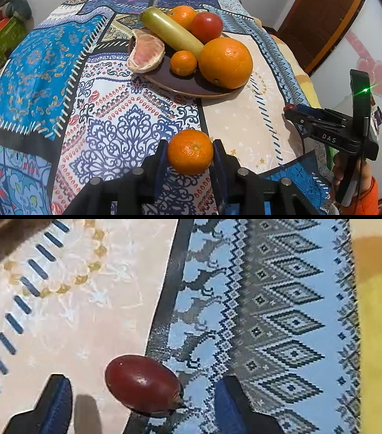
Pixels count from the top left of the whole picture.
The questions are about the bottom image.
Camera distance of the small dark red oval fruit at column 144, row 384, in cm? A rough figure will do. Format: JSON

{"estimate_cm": 12}

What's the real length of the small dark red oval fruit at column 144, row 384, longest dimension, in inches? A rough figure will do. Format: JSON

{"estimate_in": 1}

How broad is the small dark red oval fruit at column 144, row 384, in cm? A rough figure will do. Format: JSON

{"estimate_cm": 2}

